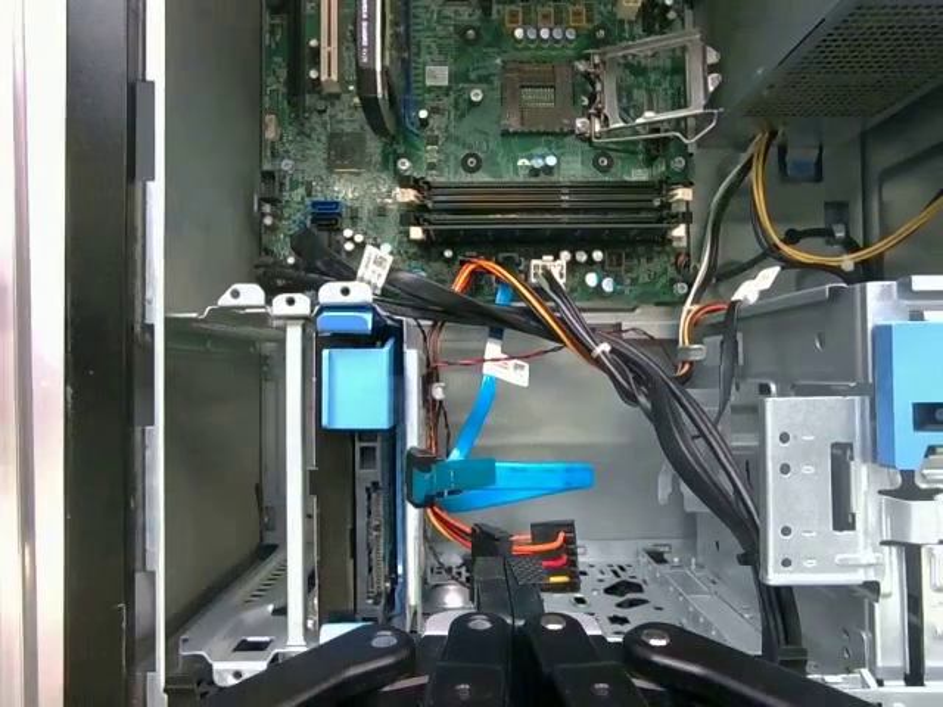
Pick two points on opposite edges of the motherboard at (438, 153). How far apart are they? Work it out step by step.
Real span: about 24.3 cm
Opposite edges: (263, 153), (687, 153)
Span in the image = 687 - 263 = 424 px
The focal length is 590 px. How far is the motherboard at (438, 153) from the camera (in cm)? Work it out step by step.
Depth = focal length * real span / span in the image = 590 * 24.3 / 424 = 33.8 cm
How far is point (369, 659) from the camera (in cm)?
9.9
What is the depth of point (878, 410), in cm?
18.3
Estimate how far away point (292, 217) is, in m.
0.33
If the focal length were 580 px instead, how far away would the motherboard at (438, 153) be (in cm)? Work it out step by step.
Depth = focal length * real span / span in the image = 580 * 24.3 / 424 = 33.2 cm
